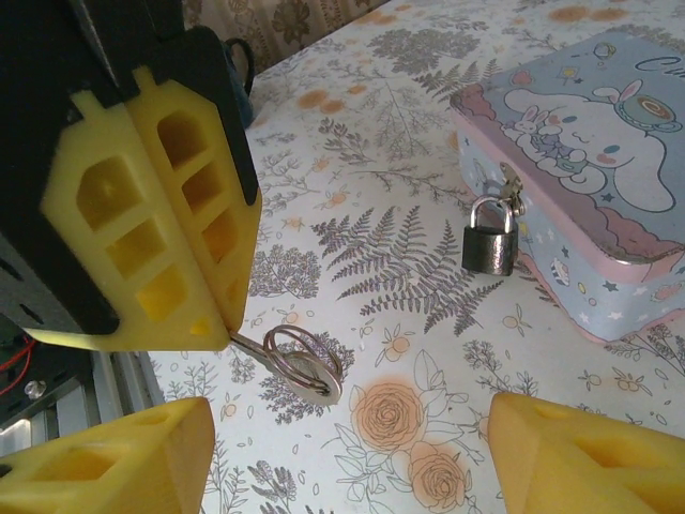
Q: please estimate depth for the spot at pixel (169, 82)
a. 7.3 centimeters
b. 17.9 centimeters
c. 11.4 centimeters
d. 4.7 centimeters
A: a
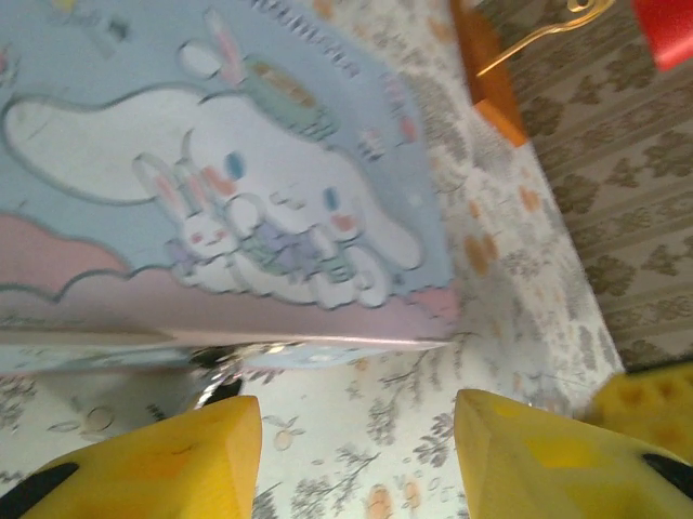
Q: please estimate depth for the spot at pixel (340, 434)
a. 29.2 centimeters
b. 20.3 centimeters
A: b
